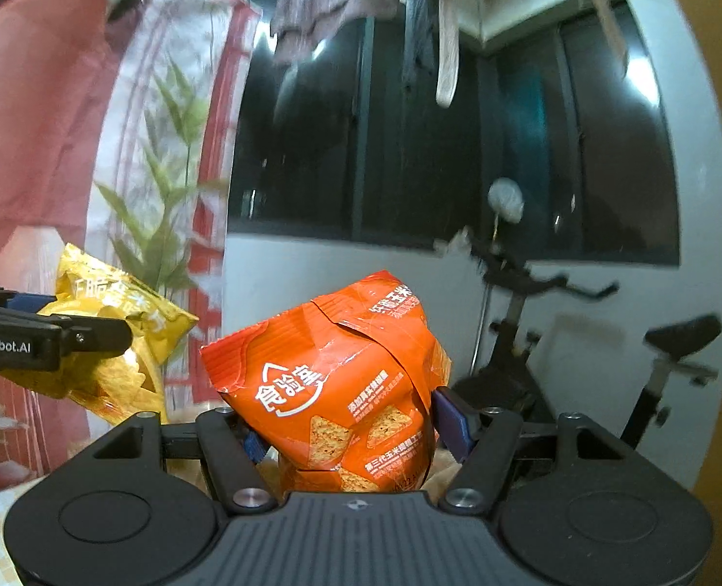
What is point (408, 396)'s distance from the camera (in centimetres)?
11.4

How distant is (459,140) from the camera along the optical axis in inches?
65.93

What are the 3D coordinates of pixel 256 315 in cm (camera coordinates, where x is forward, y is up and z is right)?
(113.7, -7.0, -33.9)

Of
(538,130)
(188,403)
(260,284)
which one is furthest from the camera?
(538,130)

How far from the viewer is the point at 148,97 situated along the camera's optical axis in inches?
22.63

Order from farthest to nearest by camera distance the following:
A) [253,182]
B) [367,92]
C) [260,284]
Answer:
1. [367,92]
2. [253,182]
3. [260,284]

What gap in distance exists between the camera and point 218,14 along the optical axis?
68.3 centimetres

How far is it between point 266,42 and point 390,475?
4.861ft

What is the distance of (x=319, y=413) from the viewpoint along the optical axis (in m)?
0.099

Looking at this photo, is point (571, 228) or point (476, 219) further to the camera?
point (476, 219)

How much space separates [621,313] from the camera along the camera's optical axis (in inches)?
38.84

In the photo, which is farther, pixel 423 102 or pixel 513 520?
pixel 423 102

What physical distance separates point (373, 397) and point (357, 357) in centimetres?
1.3

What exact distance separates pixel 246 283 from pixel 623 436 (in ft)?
3.953

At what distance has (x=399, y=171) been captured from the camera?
1.555 meters

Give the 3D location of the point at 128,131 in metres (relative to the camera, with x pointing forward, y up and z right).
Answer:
(0.550, 0.321, -0.453)

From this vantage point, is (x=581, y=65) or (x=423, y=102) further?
(x=423, y=102)

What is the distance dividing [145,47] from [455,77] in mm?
671

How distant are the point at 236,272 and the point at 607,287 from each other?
3.983ft

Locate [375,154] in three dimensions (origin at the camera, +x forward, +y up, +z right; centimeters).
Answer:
(148.2, 59.5, 6.1)

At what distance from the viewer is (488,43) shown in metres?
1.608

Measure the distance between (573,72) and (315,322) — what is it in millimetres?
1817

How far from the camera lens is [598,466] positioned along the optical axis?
0.181 feet
